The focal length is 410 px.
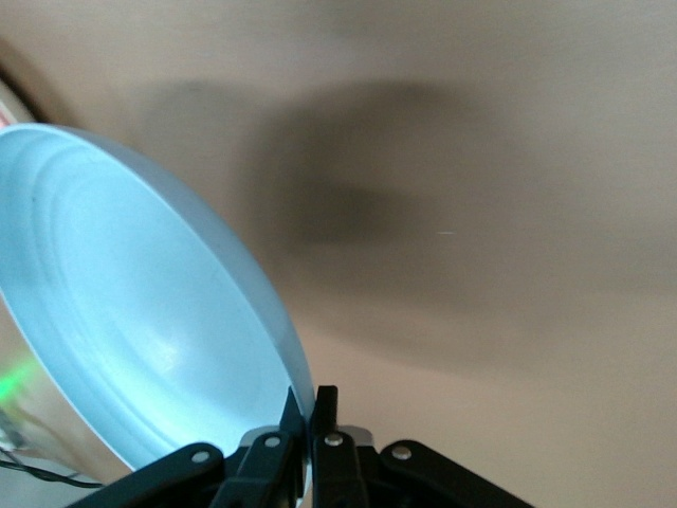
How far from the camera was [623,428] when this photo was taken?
0.277m

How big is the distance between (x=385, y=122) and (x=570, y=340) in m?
0.177

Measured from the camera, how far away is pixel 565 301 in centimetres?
24.3

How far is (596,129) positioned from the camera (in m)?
0.191

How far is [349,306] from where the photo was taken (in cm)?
31.1

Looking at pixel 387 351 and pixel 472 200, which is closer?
pixel 472 200

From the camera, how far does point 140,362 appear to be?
223 mm

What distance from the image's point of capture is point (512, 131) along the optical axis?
0.671ft

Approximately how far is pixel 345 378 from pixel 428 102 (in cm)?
24.2

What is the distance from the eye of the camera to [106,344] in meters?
0.224

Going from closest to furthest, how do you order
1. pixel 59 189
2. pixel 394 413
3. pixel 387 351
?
1. pixel 59 189
2. pixel 387 351
3. pixel 394 413

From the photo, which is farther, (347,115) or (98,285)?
(347,115)

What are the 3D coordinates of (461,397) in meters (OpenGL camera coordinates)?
(0.094, -0.111, -0.319)

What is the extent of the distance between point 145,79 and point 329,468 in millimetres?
267

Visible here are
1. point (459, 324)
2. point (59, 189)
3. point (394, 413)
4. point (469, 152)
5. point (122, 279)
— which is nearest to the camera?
point (59, 189)

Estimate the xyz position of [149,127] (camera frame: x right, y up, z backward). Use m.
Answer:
(-0.135, 0.090, -0.286)

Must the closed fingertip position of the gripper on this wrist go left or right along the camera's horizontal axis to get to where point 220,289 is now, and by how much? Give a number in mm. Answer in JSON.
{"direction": "left", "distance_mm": 39}

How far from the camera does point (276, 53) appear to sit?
22.6cm

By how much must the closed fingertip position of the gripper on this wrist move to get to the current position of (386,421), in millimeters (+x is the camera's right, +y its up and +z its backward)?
(52, -91, -207)

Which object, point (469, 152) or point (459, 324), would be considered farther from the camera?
point (459, 324)

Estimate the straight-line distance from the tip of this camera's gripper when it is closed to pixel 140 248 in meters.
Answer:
0.101

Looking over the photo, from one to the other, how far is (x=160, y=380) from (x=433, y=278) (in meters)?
0.175

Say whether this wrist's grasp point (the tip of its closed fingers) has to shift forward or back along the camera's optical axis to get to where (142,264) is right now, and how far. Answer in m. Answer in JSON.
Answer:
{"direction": "forward", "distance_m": 0.020}

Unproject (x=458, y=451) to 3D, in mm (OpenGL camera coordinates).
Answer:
(103, -172, -356)

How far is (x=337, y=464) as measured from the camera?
4.06 inches

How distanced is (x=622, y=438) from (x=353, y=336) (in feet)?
0.662

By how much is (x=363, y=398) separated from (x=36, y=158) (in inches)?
11.73
